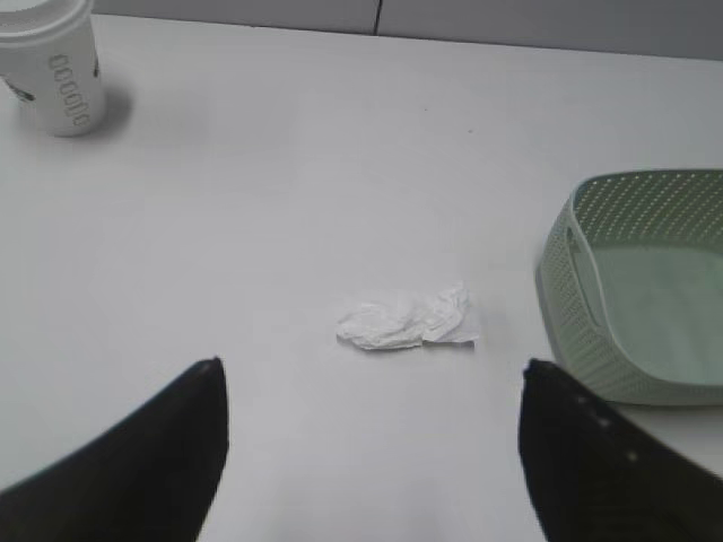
Which of the image's two halves, left or right, should you print if you want the paper cup in the print?
Left

If the arm jogs its gripper a bit to the right in the camera image, does that move it toward or away from the paper cup?
Away from

Would the basket @ (x=630, y=265) survive a crop that discards the left half of the image?
Yes

